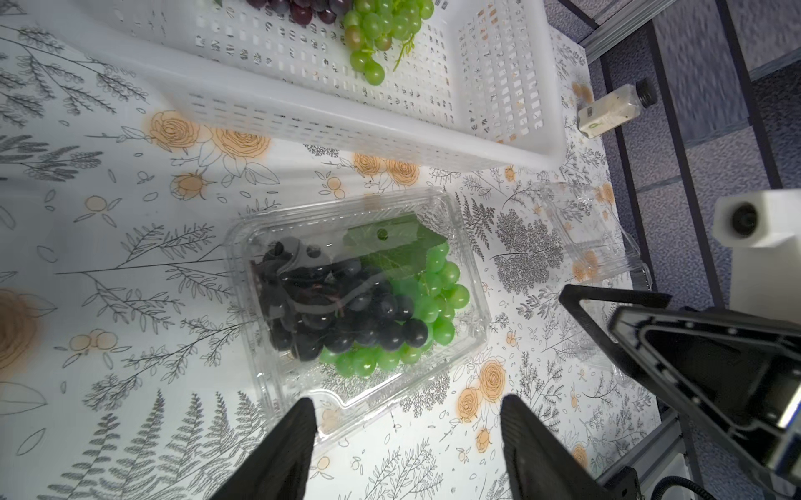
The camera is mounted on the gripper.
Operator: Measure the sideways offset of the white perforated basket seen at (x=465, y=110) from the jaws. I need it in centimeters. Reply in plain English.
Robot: The arm's lateral step to align the jaws with the white perforated basket is 7.5 centimeters to the right.
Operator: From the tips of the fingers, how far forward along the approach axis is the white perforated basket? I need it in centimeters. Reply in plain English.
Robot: The approach-axis offset between the TCP and the white perforated basket is 31.3 centimeters.
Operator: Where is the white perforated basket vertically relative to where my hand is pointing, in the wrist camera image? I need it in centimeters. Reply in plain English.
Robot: In the end effector frame, the vertical misalignment between the approach axis and the white perforated basket is 7.4 centimeters up.
